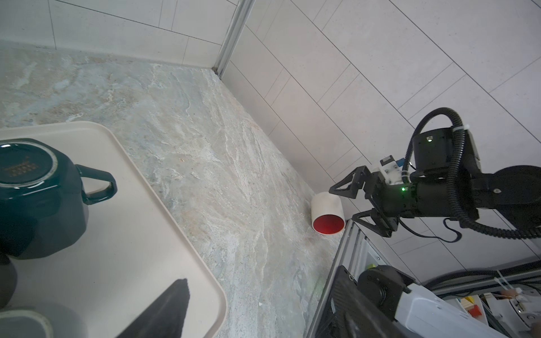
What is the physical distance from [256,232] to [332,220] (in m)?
0.240

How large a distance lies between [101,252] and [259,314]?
248 millimetres

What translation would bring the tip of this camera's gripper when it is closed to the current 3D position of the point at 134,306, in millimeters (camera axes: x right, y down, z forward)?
(-159, 99, 139)

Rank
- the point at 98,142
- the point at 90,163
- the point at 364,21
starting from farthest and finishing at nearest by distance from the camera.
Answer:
the point at 364,21 → the point at 98,142 → the point at 90,163

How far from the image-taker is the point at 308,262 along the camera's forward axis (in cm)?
44.0

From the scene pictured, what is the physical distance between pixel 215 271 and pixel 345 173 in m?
0.493

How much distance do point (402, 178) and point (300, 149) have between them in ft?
1.139

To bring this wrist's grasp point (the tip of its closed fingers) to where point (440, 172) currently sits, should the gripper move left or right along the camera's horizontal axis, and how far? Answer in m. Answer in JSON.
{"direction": "right", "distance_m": 0.287}

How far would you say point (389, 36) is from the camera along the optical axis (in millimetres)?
467

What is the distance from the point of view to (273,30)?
0.606 metres

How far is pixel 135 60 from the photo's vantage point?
48.7 centimetres

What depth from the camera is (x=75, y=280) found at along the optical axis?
8.60 inches

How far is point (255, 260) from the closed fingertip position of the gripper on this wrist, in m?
0.288

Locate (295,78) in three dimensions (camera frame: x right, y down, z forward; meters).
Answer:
(0.106, -0.302, 0.617)

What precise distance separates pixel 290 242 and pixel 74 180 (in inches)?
15.13

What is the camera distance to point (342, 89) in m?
0.556

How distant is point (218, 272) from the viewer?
31.6cm

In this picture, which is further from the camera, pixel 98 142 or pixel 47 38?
pixel 47 38

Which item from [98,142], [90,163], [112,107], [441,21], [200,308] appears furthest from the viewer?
[441,21]

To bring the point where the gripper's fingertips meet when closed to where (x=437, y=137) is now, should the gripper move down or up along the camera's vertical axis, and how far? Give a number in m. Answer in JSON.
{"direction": "up", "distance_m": 0.111}

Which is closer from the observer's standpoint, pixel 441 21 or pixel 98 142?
pixel 98 142

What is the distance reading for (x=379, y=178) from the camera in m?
0.376

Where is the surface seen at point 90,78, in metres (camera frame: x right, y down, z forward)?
(-0.349, -0.189, 0.383)

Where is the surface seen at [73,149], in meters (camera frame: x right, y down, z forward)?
(-0.293, -0.040, 0.293)

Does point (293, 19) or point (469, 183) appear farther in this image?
point (293, 19)

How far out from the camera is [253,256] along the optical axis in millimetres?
367

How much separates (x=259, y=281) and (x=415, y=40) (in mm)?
613
